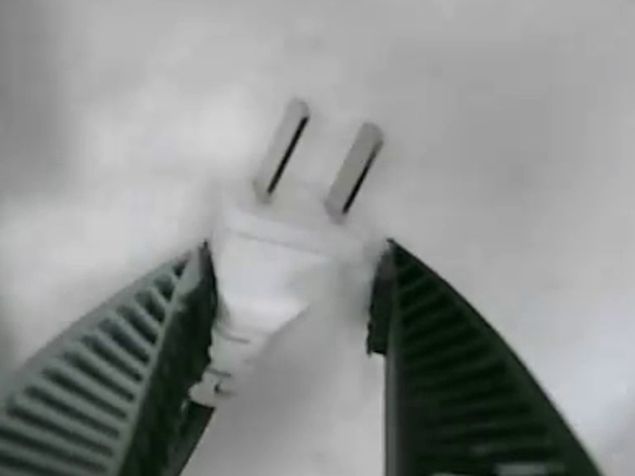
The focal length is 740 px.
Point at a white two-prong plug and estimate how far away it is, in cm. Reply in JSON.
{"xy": [284, 236], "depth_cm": 11.3}
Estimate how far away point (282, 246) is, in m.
0.113
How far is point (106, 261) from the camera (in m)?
0.126
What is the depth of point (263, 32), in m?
0.113
